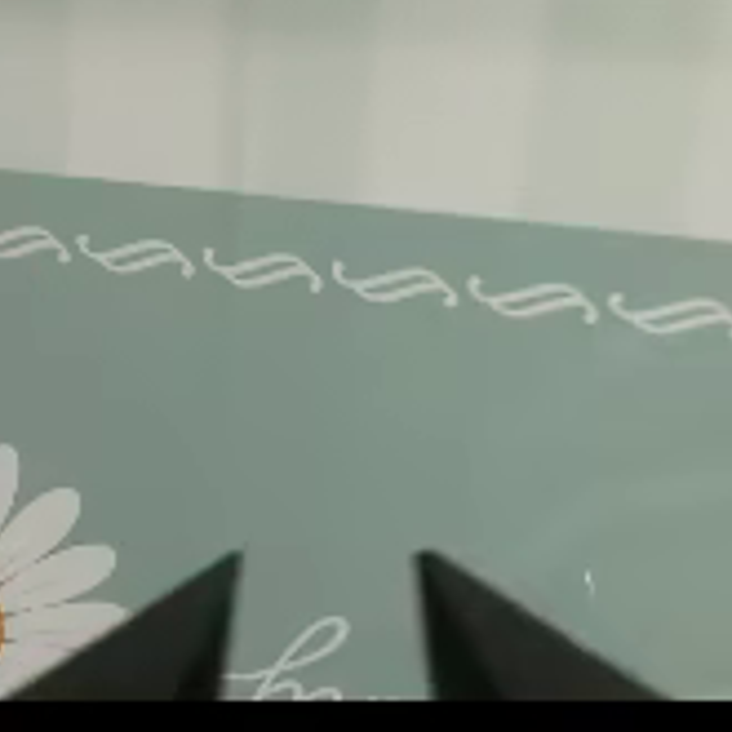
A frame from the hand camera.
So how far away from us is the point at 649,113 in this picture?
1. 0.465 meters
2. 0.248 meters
2

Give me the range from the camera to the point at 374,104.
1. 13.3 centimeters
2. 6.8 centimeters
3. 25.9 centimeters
3

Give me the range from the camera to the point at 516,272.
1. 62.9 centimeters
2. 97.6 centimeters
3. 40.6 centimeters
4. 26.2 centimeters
4

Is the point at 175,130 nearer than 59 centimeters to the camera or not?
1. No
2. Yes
2

